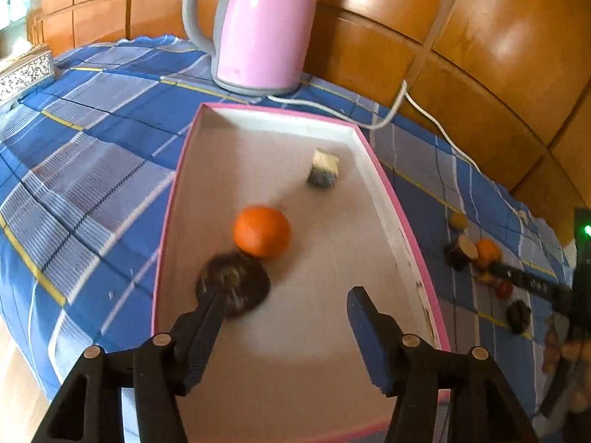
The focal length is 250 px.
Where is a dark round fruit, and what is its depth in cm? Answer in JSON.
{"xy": [233, 284], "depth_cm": 13.9}
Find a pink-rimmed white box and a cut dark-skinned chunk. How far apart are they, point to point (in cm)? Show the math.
Pink-rimmed white box: pixel (385, 184), depth ≈ 22.7 cm
Cut dark-skinned chunk: pixel (323, 167), depth ≈ 21.6 cm
Difference in the image plane ≈ 6.4 cm
Depth difference = 22.7 - 21.6 = 1.1 cm
Total distance = sqrt(difference in the image plane^2 + depth difference^2) = sqrt(6.4^2 + 1.1^2) = 6.5 cm
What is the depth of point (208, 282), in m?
0.137
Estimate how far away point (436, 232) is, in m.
0.258
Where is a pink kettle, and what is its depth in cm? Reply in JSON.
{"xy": [263, 16], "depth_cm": 23.8}
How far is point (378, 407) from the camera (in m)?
0.128
